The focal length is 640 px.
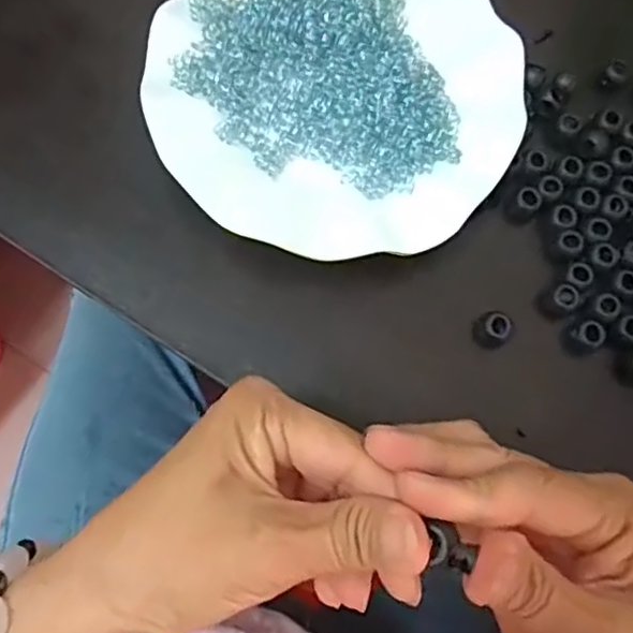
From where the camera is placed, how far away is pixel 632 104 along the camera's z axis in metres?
0.350

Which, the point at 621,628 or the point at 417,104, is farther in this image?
the point at 417,104

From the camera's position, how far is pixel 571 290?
0.310m

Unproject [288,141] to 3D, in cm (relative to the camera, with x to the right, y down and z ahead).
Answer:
(-1.4, -8.9, 32.0)

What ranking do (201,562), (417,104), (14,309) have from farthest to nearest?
(14,309)
(417,104)
(201,562)

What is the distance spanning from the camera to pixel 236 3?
0.322m

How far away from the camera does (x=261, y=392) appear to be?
0.740ft

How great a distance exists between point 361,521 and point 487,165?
7.29 inches

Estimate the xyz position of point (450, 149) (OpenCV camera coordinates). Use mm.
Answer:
(66, -83, 315)

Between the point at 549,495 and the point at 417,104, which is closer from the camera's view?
the point at 549,495

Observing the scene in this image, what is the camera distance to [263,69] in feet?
1.058

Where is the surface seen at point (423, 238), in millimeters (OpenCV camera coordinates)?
(50, -37, 300)

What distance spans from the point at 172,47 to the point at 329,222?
4.71 inches

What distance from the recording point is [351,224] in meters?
0.305

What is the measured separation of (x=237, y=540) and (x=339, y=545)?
3.1 centimetres

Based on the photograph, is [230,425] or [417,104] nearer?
[230,425]

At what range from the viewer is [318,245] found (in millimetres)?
297

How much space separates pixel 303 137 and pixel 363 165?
0.112 ft

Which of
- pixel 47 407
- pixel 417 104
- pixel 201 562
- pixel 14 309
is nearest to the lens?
pixel 201 562

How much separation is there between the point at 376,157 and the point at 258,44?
0.279ft

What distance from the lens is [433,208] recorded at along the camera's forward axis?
306 millimetres

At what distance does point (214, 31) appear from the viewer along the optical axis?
1.041ft

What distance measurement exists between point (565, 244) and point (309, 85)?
0.494 ft
